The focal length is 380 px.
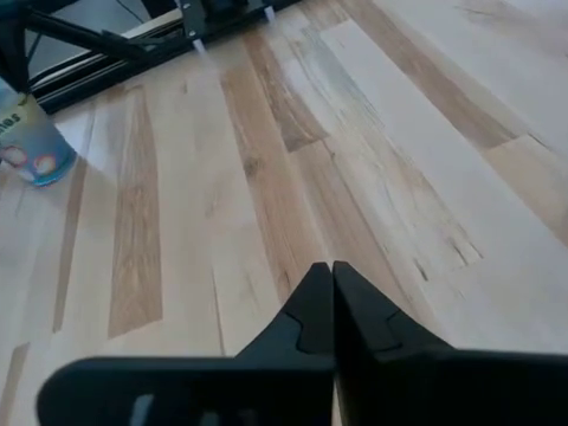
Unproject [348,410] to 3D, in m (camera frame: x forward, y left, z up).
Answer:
(0.079, -0.013, -0.041)

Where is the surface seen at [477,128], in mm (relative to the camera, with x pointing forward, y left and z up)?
(300, -153, 67)

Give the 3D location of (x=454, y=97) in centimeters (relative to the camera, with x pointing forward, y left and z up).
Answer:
(32.8, -14.7, 9.9)

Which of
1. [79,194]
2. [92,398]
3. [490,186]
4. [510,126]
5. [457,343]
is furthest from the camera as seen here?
[79,194]

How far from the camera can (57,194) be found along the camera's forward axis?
0.43 m

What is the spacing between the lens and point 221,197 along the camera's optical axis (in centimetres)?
34.3

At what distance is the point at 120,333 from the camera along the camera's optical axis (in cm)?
28.7

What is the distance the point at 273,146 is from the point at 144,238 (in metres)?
0.14

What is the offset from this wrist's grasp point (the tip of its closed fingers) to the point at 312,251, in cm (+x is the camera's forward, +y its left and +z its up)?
(16.9, -1.0, -0.8)

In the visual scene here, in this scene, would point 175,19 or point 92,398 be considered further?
point 175,19

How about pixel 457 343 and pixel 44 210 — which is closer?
pixel 457 343

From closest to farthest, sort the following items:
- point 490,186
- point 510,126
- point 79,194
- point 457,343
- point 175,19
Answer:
point 457,343 → point 490,186 → point 510,126 → point 79,194 → point 175,19

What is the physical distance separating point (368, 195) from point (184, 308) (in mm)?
162

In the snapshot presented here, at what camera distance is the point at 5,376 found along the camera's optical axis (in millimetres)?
295

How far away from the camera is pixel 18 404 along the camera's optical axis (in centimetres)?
27.5

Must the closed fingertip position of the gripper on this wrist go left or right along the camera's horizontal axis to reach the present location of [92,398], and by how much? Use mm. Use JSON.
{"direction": "left", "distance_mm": 29}

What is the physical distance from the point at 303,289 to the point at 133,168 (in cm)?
37.5

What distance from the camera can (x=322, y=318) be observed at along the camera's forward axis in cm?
7.1

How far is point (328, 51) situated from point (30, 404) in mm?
430

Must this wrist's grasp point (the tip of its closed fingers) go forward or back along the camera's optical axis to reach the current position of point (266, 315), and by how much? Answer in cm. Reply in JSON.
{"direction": "forward", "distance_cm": 14.9}

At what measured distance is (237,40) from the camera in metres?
0.53

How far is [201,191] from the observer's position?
1.168 feet

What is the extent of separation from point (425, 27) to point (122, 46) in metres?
0.40

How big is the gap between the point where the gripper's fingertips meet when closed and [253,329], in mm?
160

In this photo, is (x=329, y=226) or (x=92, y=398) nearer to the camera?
(x=92, y=398)

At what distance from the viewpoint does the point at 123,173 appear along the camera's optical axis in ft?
1.36

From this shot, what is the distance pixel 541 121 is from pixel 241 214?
0.794ft
